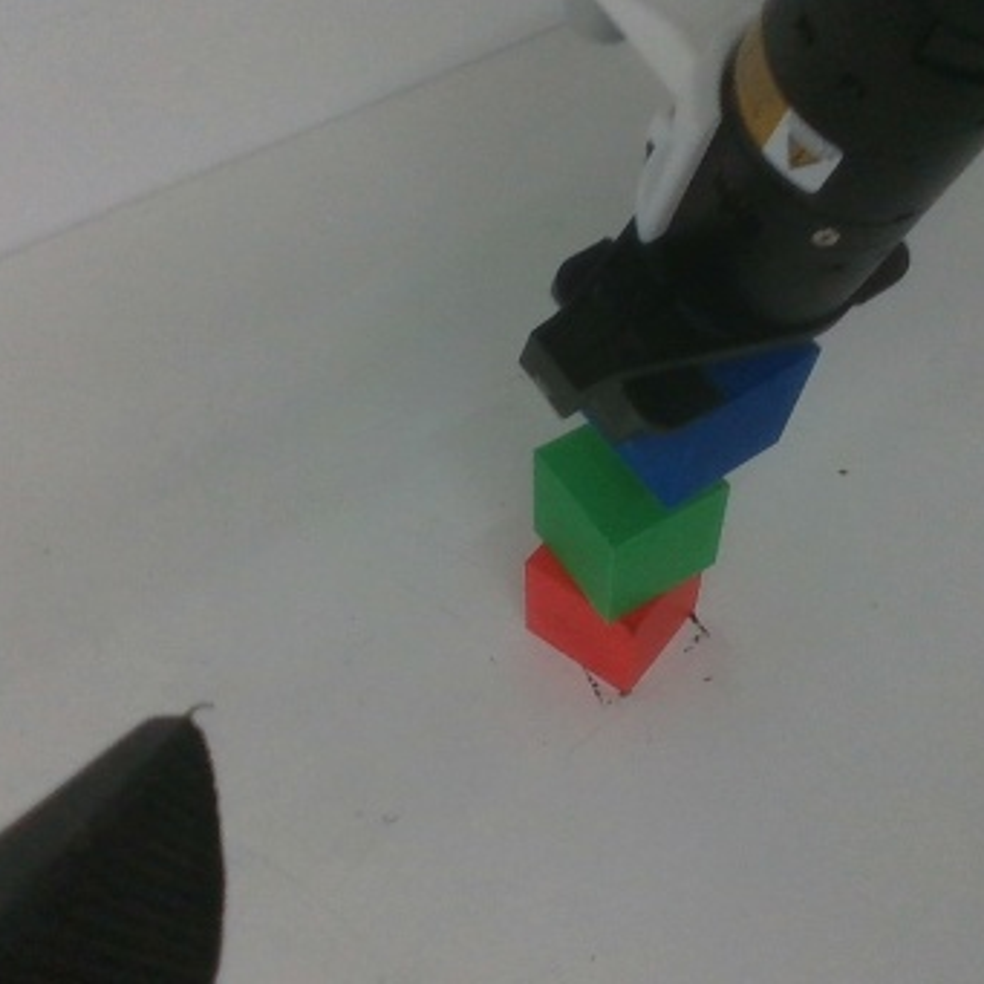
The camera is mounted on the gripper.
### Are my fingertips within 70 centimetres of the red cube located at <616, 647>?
Yes.

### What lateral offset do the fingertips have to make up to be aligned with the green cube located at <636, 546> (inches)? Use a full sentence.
Laterally, the green cube located at <636, 546> lies away from the gripper tips by 0.7 inches right.

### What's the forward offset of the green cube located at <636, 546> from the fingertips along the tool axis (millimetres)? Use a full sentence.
Measured along the approach axis, the fingertips are short of the green cube located at <636, 546> by 306 millimetres.

